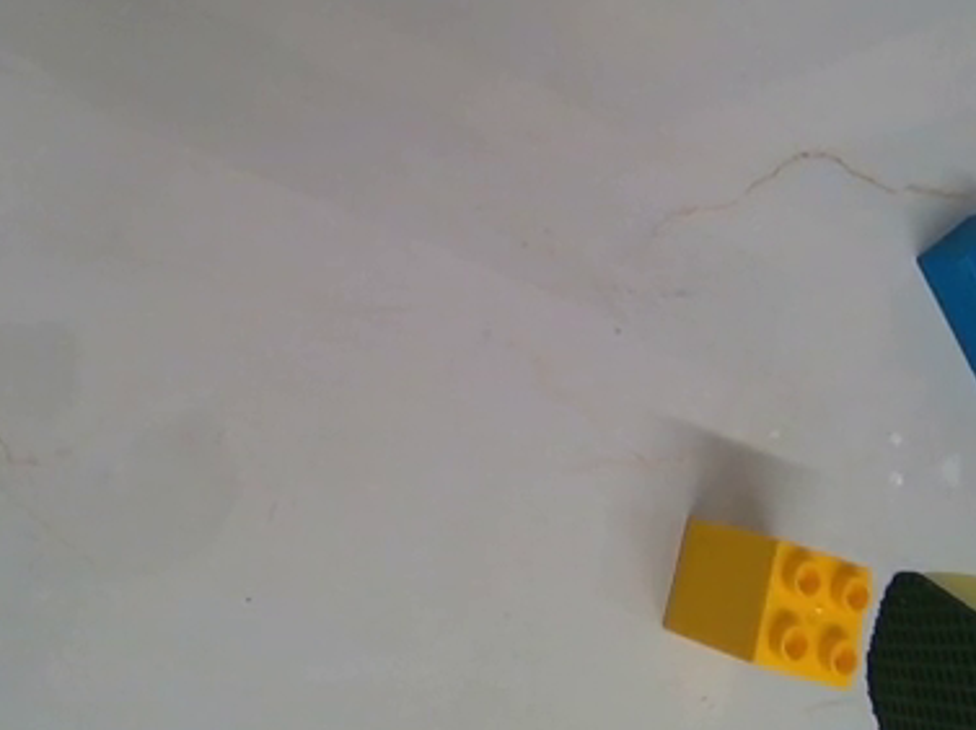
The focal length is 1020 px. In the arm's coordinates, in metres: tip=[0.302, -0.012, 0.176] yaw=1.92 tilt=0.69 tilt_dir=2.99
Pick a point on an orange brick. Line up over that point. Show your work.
Orange brick: pixel (767, 599)
Spot straight below the gripper: (156, 486)
Error right in the image ≈ 0.145 m
Error up in the image ≈ -0.032 m
Image right, in the arm's axes = (cos(yaw), sin(yaw)) = (cos(1.92), sin(1.92)) = (-0.342, 0.940)
Image up, in the arm's axes = (-sin(yaw), cos(yaw)) = (-0.940, -0.342)
Move = error right * image right + error up * image up = 0.145 * (-0.342, 0.940) + (-0.032) * (-0.940, -0.342) = (-0.020, 0.147) m
New position = tip + move = (0.302, -0.012) + (-0.020, 0.147) = (0.282, 0.135) m
Length of the move = sqrt((-0.020)^2 + 0.147^2) = 0.148 m
Lined up before the move (within 0.02 m)? 0.148 >= 0.02, so no
